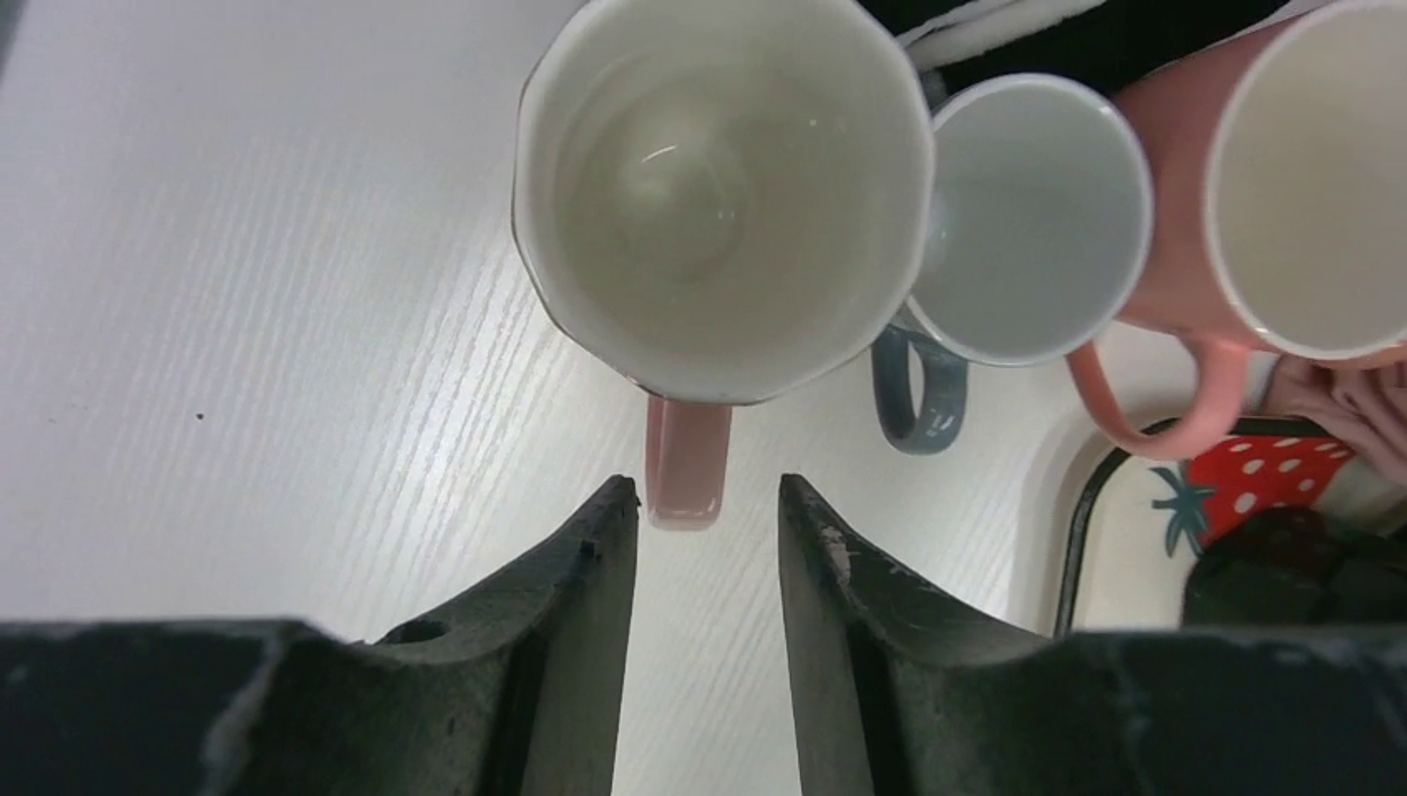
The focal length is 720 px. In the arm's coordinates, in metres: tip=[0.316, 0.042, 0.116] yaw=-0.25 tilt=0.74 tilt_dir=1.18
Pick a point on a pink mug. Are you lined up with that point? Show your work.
Pink mug: at (1268, 120)
Going straight down, the gripper lands at: (700, 477)
Gap right in the picture ≈ 0.169 m
Gap up in the picture ≈ 0.089 m
Picture right, in the arm's axes = (cos(yaw), sin(yaw)) = (cos(-0.25), sin(-0.25)) = (0.969, -0.247)
Picture up, in the arm's axes = (-sin(yaw), cos(yaw)) = (0.247, 0.969)
Move = gap right × picture right + gap up × picture up = 0.169 × (0.969, -0.247) + 0.089 × (0.247, 0.969) = (0.186, 0.044) m
Goal = tip + move = (0.316, 0.042) + (0.186, 0.044) = (0.502, 0.086) m
Distance to move = √(0.186² + 0.044²) = 0.191 m
Lined up (within 0.02 m)? 0.191 ≥ 0.02, so no
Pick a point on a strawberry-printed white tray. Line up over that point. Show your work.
Strawberry-printed white tray: at (1160, 506)
Going straight down, the gripper lands at: (700, 477)
Gap right in the picture ≈ 0.197 m
Gap up in the picture ≈ -0.046 m
Picture right, in the arm's axes = (cos(yaw), sin(yaw)) = (cos(-0.25), sin(-0.25)) = (0.969, -0.247)
Picture up, in the arm's axes = (-sin(yaw), cos(yaw)) = (0.247, 0.969)
Move = gap right × picture right + gap up × picture up = 0.197 × (0.969, -0.247) + (-0.046) × (0.247, 0.969) = (0.180, -0.093) m
Goal = tip + move = (0.316, 0.042) + (0.180, -0.093) = (0.496, -0.051) m
Distance to move = √(0.180² + (-0.093)²) = 0.203 m
Lined up before moving (within 0.02 m)? 0.203 ≥ 0.02, so no
